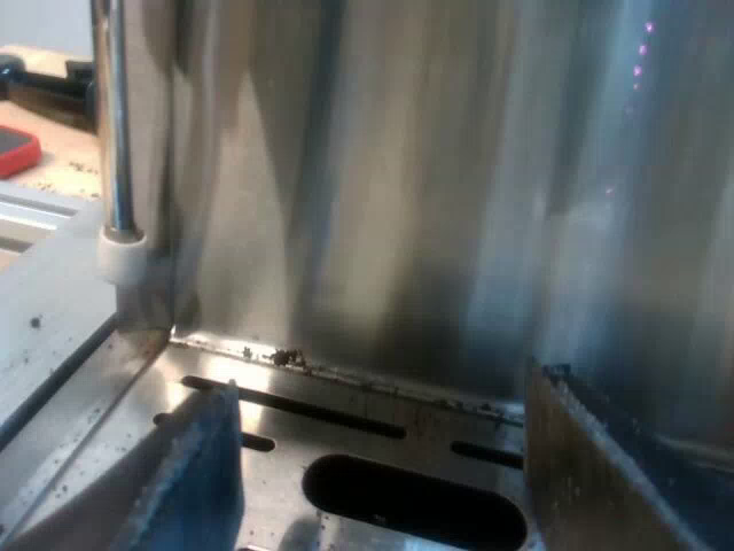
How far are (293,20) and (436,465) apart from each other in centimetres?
11.9

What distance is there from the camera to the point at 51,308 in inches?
9.12

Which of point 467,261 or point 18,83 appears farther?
point 18,83

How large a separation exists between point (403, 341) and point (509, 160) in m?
0.063

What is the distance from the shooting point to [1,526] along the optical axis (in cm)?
15.7

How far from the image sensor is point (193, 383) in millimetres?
203

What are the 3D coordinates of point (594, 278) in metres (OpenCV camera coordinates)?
(0.058, -0.003, 0.186)

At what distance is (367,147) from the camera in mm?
184

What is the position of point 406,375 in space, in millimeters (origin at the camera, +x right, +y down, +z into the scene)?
(9, 27, 212)

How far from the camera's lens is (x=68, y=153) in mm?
439

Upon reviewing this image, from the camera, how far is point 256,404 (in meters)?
0.198

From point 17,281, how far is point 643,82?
20.6 cm

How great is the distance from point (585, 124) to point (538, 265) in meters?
0.039

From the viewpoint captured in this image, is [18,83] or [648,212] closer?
[648,212]

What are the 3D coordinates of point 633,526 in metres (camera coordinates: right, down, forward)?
(0.030, 0.028, 0.083)

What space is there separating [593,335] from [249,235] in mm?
101

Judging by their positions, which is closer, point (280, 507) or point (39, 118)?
point (280, 507)

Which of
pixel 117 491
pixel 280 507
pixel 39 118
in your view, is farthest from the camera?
pixel 39 118

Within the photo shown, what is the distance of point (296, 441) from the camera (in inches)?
7.37

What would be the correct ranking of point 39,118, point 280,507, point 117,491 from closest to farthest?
point 117,491 → point 280,507 → point 39,118

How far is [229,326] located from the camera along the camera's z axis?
220 mm

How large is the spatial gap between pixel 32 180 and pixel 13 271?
179 mm

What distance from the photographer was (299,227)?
199mm
